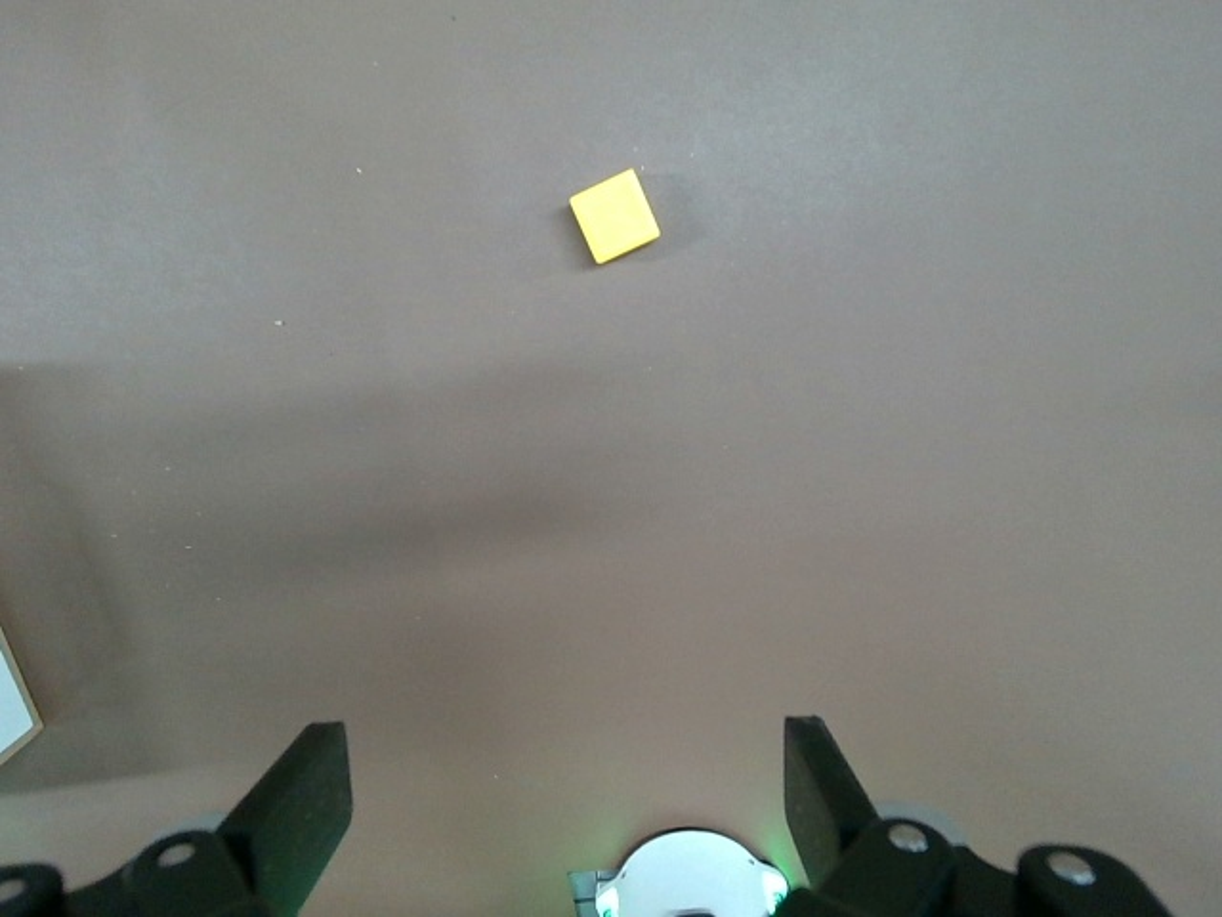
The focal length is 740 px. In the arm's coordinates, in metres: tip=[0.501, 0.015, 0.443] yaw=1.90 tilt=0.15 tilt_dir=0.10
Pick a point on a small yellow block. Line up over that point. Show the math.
Small yellow block: pixel (613, 211)
Where the gripper would land: (615, 389)
Offset right in the picture ≈ 0.001 m
Offset up in the picture ≈ 0.134 m
Picture right, in the arm's axes = (cos(yaw), sin(yaw)) = (cos(1.90), sin(1.90)) = (-0.323, 0.946)
Picture up, in the arm's axes = (-sin(yaw), cos(yaw)) = (-0.946, -0.323)
Move = offset right * picture right + offset up * picture up = 0.001 * (-0.323, 0.946) + 0.134 * (-0.946, -0.323) = (-0.127, -0.042) m
New position = tip + move = (0.501, 0.015) + (-0.127, -0.042) = (0.374, -0.027) m
Length of the move = sqrt((-0.127)^2 + (-0.042)^2) = 0.134 m
Lined up already (within 0.02 m)? 0.134 >= 0.02, so no
